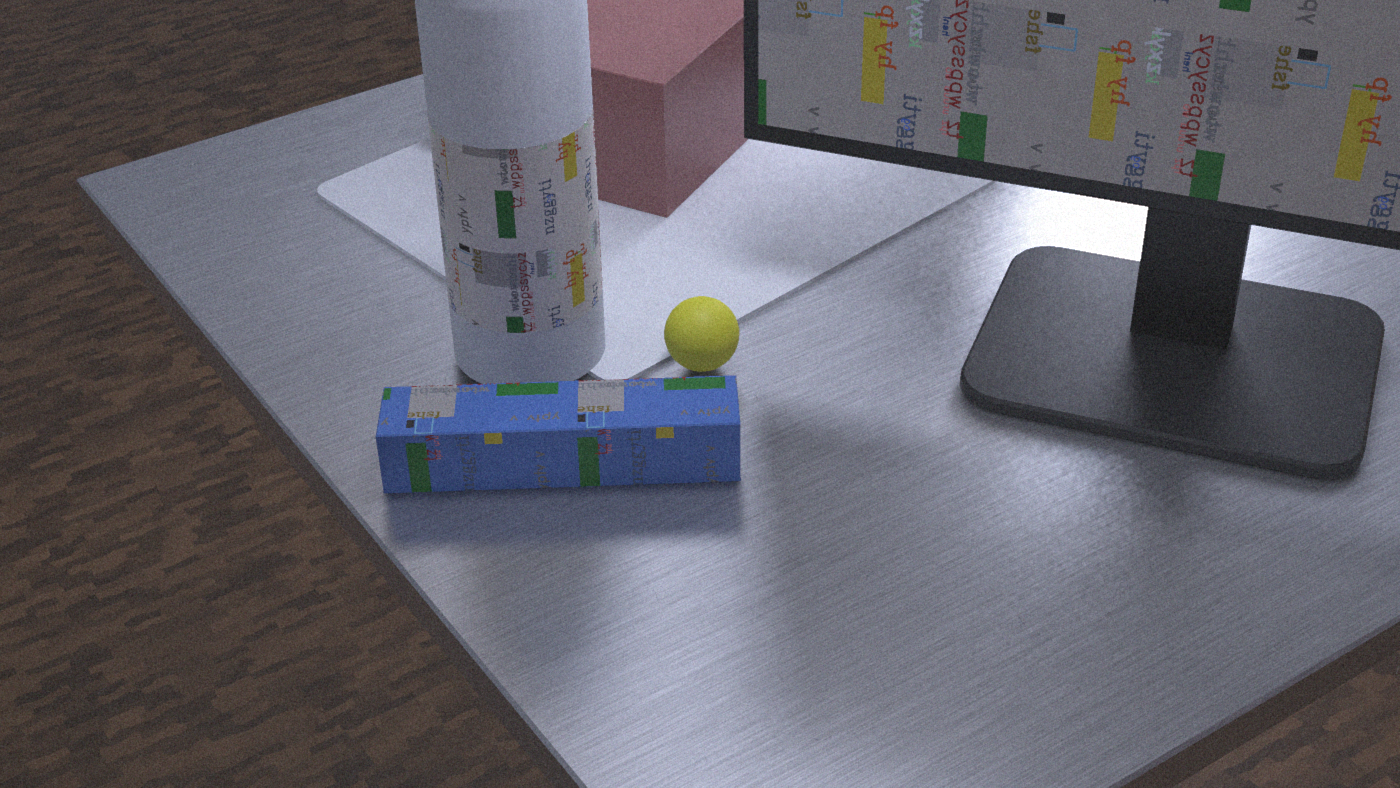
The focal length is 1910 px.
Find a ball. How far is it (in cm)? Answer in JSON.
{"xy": [701, 333], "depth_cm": 106.0}
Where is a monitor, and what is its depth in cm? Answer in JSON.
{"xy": [1156, 138], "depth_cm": 101.6}
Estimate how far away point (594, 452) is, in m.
0.998
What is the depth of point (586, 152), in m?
1.016
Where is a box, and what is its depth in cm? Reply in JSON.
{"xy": [559, 434], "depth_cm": 99.0}
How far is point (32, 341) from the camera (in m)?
2.461
